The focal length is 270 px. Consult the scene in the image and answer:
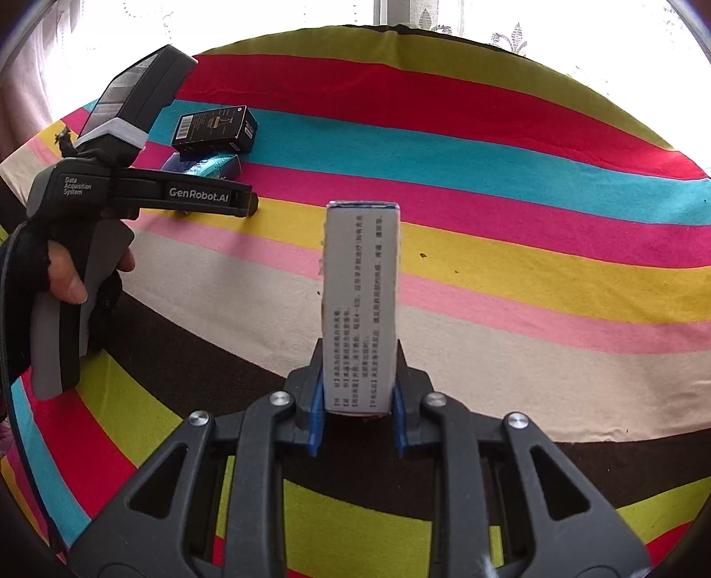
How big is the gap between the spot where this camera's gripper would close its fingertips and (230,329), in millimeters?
71

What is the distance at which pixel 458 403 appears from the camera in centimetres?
7.5

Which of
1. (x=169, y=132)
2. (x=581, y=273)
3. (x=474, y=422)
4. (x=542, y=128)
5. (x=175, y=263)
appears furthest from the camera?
(x=169, y=132)

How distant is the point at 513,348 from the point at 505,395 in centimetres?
2.7

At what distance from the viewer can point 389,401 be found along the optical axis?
0.281 ft

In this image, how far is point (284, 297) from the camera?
14.7 centimetres

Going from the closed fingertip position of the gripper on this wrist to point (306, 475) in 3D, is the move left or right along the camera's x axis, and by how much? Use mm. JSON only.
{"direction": "left", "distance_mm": 23}

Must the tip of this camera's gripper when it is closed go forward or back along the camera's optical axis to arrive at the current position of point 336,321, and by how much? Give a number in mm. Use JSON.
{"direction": "back", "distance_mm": 44}

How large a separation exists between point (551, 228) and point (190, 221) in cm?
28.8

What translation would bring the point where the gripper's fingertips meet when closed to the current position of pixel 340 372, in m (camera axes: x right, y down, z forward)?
(-0.007, -0.005, -0.043)

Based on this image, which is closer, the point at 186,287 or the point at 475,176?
the point at 186,287

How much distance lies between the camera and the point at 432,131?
21.8 cm

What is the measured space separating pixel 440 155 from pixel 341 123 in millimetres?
99

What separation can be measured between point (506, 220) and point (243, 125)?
24.0cm

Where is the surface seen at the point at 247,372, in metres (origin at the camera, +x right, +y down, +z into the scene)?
(-0.054, 0.046, 0.118)

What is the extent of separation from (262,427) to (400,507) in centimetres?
6.8

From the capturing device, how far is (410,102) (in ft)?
0.71

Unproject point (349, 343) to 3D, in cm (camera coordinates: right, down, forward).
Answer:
(-0.3, 2.1, 8.5)

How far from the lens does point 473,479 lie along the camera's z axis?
0.05m

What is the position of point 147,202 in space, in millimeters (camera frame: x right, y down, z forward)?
(-107, -37, 103)

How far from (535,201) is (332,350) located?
0.19 m

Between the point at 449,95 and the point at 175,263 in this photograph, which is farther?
the point at 449,95

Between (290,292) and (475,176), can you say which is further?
(475,176)

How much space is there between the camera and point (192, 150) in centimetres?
21.3

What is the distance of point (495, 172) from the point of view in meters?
0.20

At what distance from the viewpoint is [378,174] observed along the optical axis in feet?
0.71

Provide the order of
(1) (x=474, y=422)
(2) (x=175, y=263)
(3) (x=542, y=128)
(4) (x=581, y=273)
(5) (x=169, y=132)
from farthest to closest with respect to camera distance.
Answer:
(5) (x=169, y=132) > (3) (x=542, y=128) > (2) (x=175, y=263) > (4) (x=581, y=273) > (1) (x=474, y=422)
